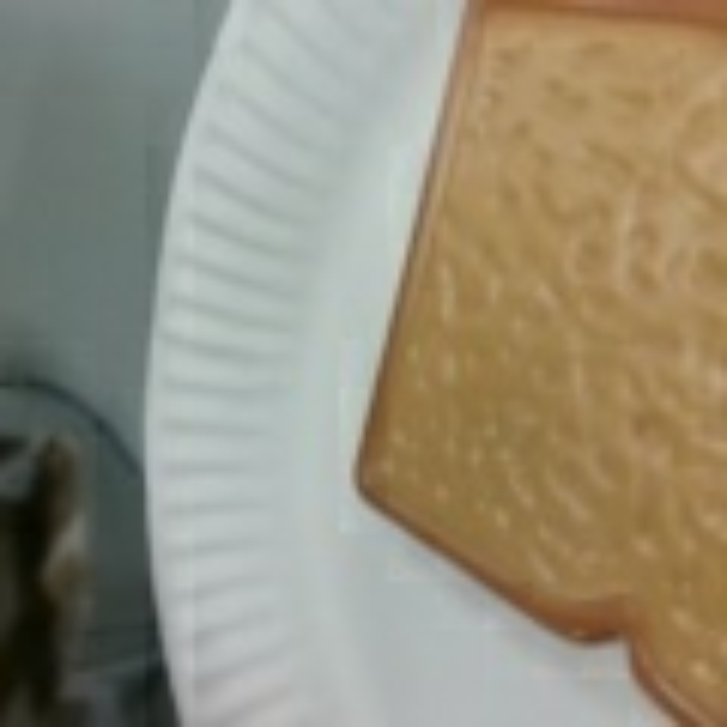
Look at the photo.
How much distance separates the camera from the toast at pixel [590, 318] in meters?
0.119 meters.
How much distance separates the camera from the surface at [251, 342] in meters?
0.189 meters.
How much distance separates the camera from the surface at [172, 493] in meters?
0.197 meters.
